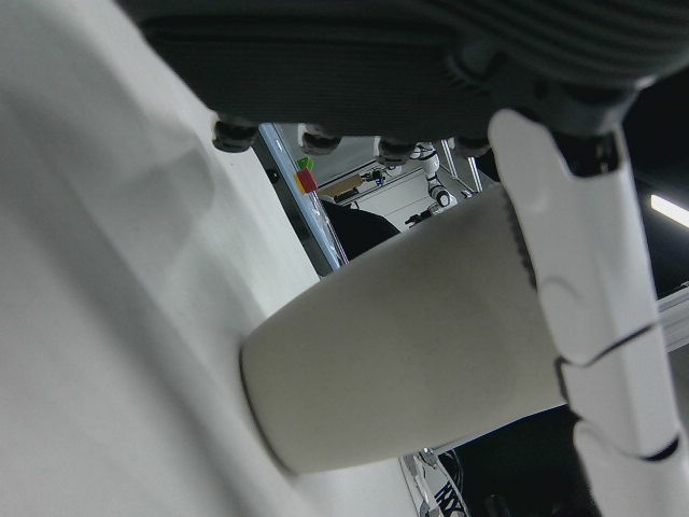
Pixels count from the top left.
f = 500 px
What's the distance from my viewpoint to the point at <476, 391>?
A: 13.1 cm
B: 8.6 cm
C: 19.8 cm
-> A
Need the farther of the point at <576, 336> and the point at <171, 294> from the camera.
A: the point at <576, 336>
B: the point at <171, 294>
-> B
Depth to the cup located at <409, 355>, please.
A: 4.1 cm
B: 7.3 cm
C: 13.1 cm
D: 2.3 cm
-> C
Estimate the distance between the camera and the point at <125, 467>.
A: 36.2 cm
B: 8.4 cm
C: 17.4 cm
-> B
From the camera's point of view, is the point at <275, 29> more than 4.2 cm away?
A: Yes
B: No
-> A
What is the depth value of the point at <179, 25>?
A: 15.3 cm
B: 3.7 cm
C: 7.5 cm
D: 1.8 cm
-> C
Is distance camera to the point at <76, 487> smaller than 17 cm?
A: No
B: Yes
-> B
How far would I have to move to get from the cup located at <409, 355> to the point at <275, 29> in a straight line?
A: 2.4 cm
B: 4.6 cm
C: 16.7 cm
D: 8.7 cm
-> D
